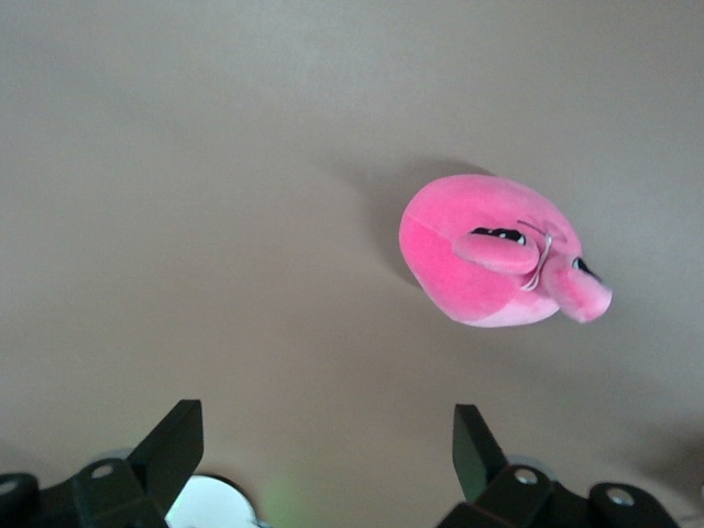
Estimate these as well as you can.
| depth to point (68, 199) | 54.1 centimeters. |
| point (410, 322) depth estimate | 52.5 centimeters. |
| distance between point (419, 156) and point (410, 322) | 19.8 centimeters. |
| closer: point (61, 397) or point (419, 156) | Point (419, 156). |
